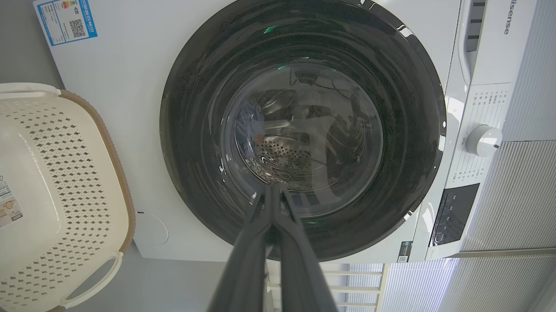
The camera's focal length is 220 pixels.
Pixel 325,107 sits 37.0 centimeters from the camera.
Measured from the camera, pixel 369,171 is 37.5 centimeters away.
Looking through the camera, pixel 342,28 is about 28.6 centimeters away.
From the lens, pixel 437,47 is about 29.7 centimeters away.
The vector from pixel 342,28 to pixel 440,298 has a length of 205.2 centimeters.
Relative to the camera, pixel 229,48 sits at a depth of 30.3 centimeters.
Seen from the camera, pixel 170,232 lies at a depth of 49.1 centimeters.
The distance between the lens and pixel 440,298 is 152.8 centimeters.
